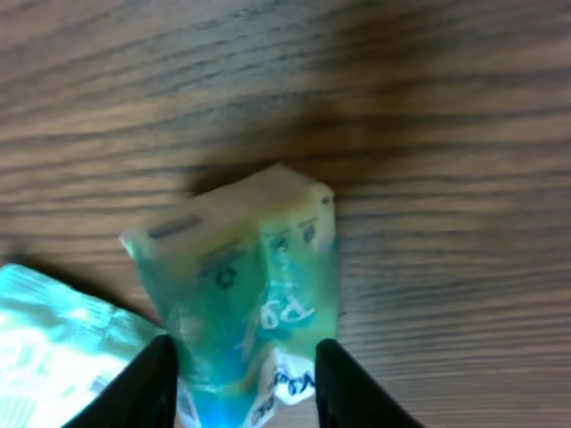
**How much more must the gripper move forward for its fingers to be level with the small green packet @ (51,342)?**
around 32 millimeters

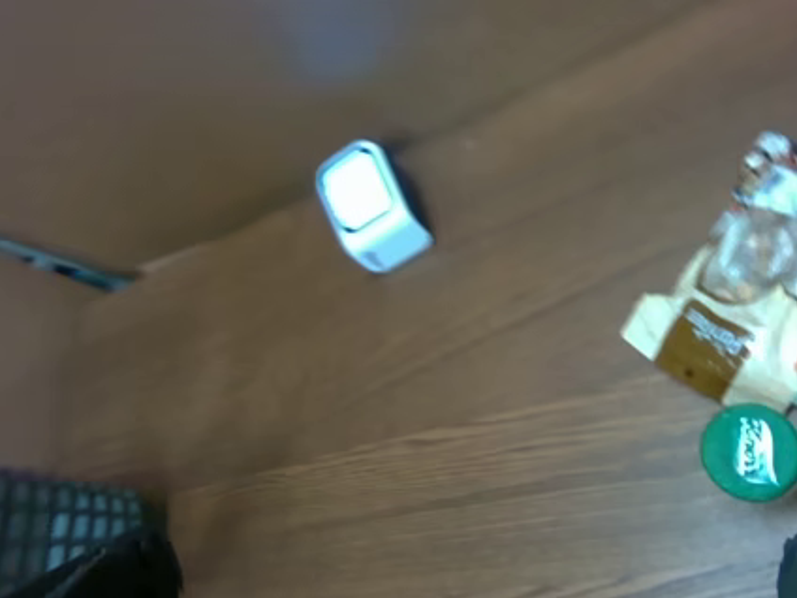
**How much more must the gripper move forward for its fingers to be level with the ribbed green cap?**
around 271 millimeters

